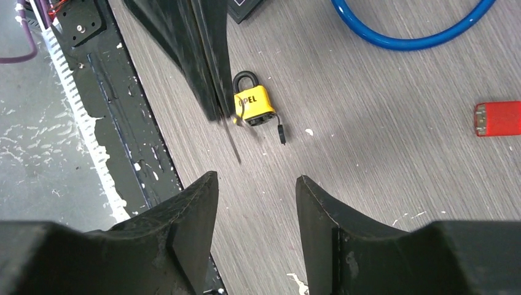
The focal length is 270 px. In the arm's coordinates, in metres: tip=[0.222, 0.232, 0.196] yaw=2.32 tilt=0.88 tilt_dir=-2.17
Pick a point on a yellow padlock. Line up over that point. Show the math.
Yellow padlock: pixel (253, 105)
Spot straight below the gripper: (298, 157)
Error right in the picture ≈ -0.049 m
Error up in the picture ≈ 0.062 m
Picture right, in the arm's axes = (cos(yaw), sin(yaw)) = (cos(2.32), sin(2.32)) = (-0.681, 0.732)
Picture up, in the arm's axes = (-sin(yaw), cos(yaw)) = (-0.732, -0.681)
Move = error right * picture right + error up * picture up = -0.049 * (-0.681, 0.732) + 0.062 * (-0.732, -0.681) = (-0.012, -0.078) m
New position = tip + move = (0.222, 0.232) + (-0.012, -0.078) = (0.210, 0.154) m
Distance to move = sqrt((-0.012)^2 + (-0.078)^2) = 0.079 m
Lined up already (within 0.02 m)? 0.079 >= 0.02, so no
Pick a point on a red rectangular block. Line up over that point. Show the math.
Red rectangular block: pixel (497, 118)
Spot straight below the gripper: (298, 157)
Error right in the picture ≈ 0.197 m
Error up in the picture ≈ 0.044 m
Picture right, in the arm's axes = (cos(yaw), sin(yaw)) = (cos(2.32), sin(2.32)) = (-0.681, 0.732)
Picture up, in the arm's axes = (-sin(yaw), cos(yaw)) = (-0.732, -0.681)
Move = error right * picture right + error up * picture up = 0.197 * (-0.681, 0.732) + 0.044 * (-0.732, -0.681) = (-0.166, 0.114) m
New position = tip + move = (0.222, 0.232) + (-0.166, 0.114) = (0.056, 0.346) m
Distance to move = sqrt((-0.166)^2 + 0.114^2) = 0.201 m
Lined up already (within 0.02 m)? 0.201 >= 0.02, so no
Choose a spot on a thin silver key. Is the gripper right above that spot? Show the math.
Thin silver key: pixel (229, 137)
Spot straight below the gripper: (298, 157)
Error right in the picture ≈ -0.091 m
Error up in the picture ≈ 0.024 m
Picture right, in the arm's axes = (cos(yaw), sin(yaw)) = (cos(2.32), sin(2.32)) = (-0.681, 0.732)
Picture up, in the arm's axes = (-sin(yaw), cos(yaw)) = (-0.732, -0.681)
Move = error right * picture right + error up * picture up = -0.091 * (-0.681, 0.732) + 0.024 * (-0.732, -0.681) = (0.044, -0.083) m
New position = tip + move = (0.222, 0.232) + (0.044, -0.083) = (0.266, 0.149) m
Distance to move = sqrt(0.044^2 + (-0.083)^2) = 0.094 m
Lined up (within 0.02 m)? 0.094 >= 0.02, so no
